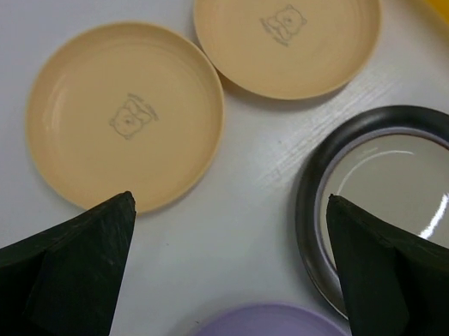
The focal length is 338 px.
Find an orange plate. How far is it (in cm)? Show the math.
Location: (123, 115)
Edges: (28, 109), (222, 123)
Size in the image = sqrt((222 - 28)**2 + (123 - 109)**2) = 195 px
Real size ~ 19.5 cm
Depth = focal length * real size / size in the image = 338 * 19.5 / 195 = 33.8 cm
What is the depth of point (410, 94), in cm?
36.4
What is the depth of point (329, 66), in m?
0.36
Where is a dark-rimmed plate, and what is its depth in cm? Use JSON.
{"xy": [408, 196], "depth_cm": 34.4}
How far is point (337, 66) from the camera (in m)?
0.36
